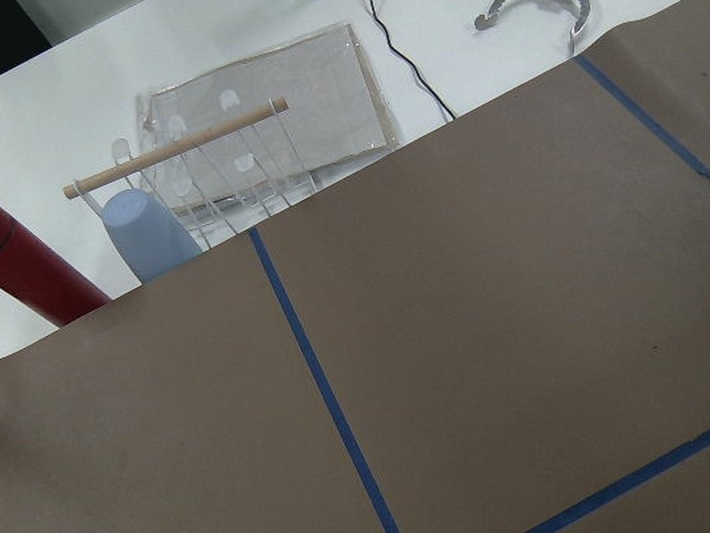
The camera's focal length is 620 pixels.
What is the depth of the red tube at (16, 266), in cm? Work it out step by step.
Real size ≈ 6.2 cm
Edges: (0, 286), (39, 239)
Size in the image = sqrt((39 - 0)^2 + (286 - 239)^2) = 61 px
Distance from the camera = focal length * real size / size in the image = 620 * 6.2 / 61 = 63.0 cm
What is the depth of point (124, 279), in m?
0.809
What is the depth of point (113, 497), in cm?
55.0
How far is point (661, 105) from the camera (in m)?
0.618
